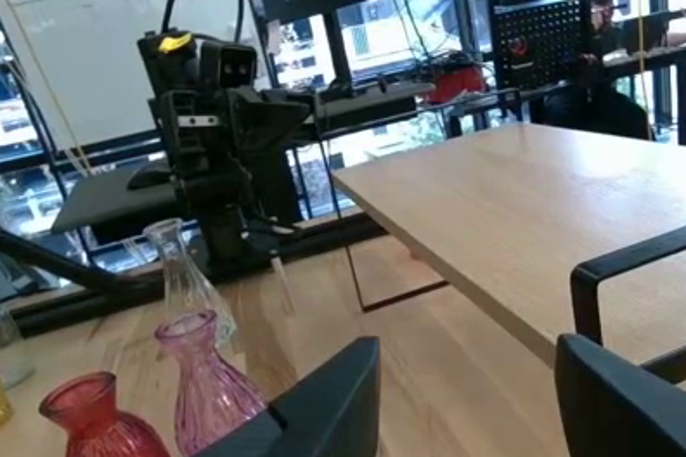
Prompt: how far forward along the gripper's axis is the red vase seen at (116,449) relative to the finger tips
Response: 0.145 metres

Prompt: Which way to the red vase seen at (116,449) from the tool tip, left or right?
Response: left

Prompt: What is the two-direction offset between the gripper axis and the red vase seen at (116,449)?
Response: left: 0.170 metres, down: 0.141 metres

